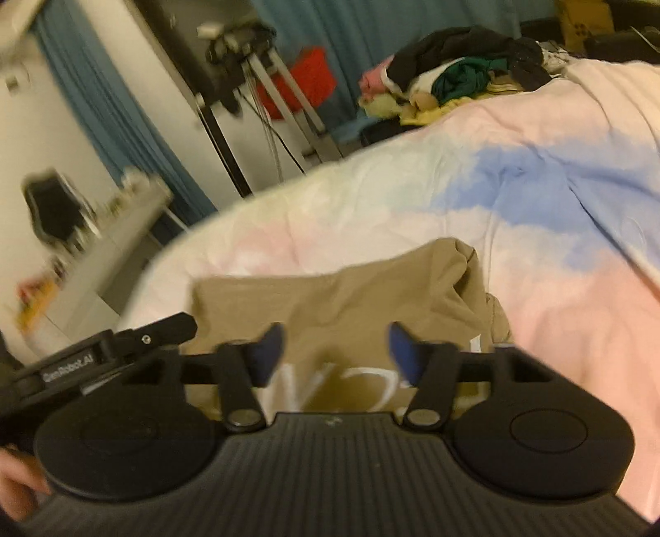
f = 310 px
Question: If you stretched a string from pixel (x=588, y=181) straight to pixel (x=456, y=152), how long would it be?
Answer: 19.4 cm.

Question: From where the camera sits, does pixel (x=588, y=181) lie nearer than pixel (x=160, y=28)?
Answer: Yep.

Question: How far is pixel (x=427, y=114) to pixel (x=251, y=166)?
Answer: 108.6 cm.

Question: Which is farther from the spot the photo was taken from, pixel (x=295, y=13) or pixel (x=482, y=43)?
Answer: Pixel (x=295, y=13).

Question: distance from camera to pixel (x=456, y=152)?
Answer: 39.6 cm.

